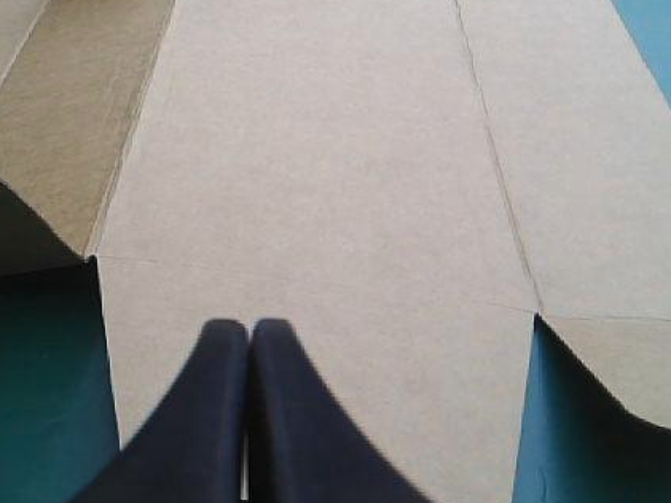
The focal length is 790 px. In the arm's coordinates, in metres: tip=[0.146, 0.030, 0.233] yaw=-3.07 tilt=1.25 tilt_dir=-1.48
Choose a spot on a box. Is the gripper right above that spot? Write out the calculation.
Box: at (321, 142)
Going straight down, the gripper lands: below the image
Offset right in the image ~ 0.031 m
Offset up in the image ~ 0.234 m
Image right, in the arm's axes = (cos(yaw), sin(yaw)) = (cos(-3.07), sin(-3.07)) = (-0.997, -0.072)
Image up, in the arm's axes = (-sin(yaw), cos(yaw)) = (0.072, -0.997)
Move = offset right * image right + offset up * image up = 0.031 * (-0.997, -0.072) + 0.234 * (0.072, -0.997) = (-0.014, -0.236) m
Target = tip + move = (0.146, 0.030) + (-0.014, -0.236) = (0.132, -0.206) m
Length of the move = sqrt((-0.014)**2 + (-0.236)**2) = 0.236 m
Lined up (within 0.02 m)? 0.236 >= 0.02, so no
